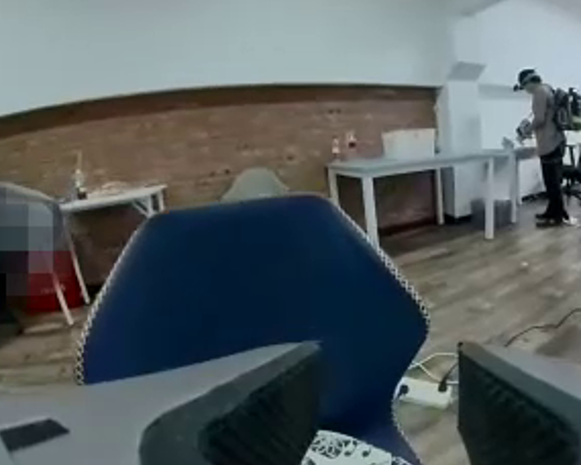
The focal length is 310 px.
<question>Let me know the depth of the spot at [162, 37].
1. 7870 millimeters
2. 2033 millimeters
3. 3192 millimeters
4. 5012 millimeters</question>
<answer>2. 2033 millimeters</answer>
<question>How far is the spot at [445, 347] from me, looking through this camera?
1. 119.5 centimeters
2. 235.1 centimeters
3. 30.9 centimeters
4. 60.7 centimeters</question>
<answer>1. 119.5 centimeters</answer>
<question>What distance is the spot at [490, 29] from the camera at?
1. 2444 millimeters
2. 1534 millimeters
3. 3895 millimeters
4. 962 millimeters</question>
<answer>1. 2444 millimeters</answer>
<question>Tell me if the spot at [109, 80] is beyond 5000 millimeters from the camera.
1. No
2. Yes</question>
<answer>1. No</answer>
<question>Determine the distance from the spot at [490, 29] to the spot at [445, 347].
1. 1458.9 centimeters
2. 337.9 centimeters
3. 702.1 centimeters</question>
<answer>2. 337.9 centimeters</answer>
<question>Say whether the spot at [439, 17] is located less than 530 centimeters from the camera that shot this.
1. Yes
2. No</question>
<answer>1. Yes</answer>
